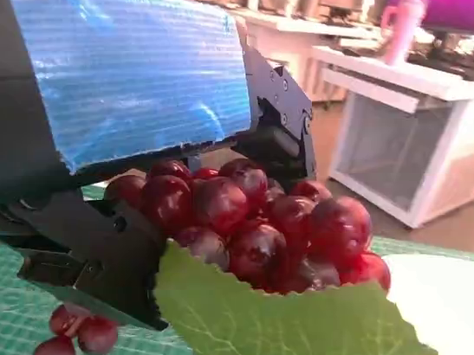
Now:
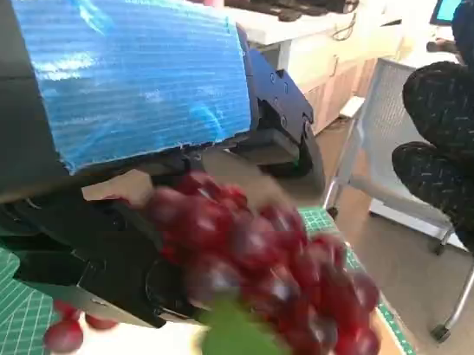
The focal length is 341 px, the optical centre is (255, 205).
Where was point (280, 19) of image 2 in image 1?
[462, 77]
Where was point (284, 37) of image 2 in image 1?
[464, 95]
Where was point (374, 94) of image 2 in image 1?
out of view
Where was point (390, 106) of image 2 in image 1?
out of view
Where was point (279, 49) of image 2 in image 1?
[453, 107]
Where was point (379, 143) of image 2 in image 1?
out of view
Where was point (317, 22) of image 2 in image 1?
out of view
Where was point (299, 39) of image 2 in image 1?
out of view
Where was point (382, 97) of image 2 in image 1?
out of view
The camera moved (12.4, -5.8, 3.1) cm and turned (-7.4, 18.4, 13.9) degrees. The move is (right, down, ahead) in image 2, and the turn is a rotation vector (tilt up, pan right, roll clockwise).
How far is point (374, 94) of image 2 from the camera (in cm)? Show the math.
Match in image 1: out of view, so can't triangulate
Estimated depth ≈ 93.2 cm
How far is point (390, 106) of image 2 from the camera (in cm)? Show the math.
Match in image 1: out of view, so can't triangulate
Estimated depth ≈ 92.9 cm
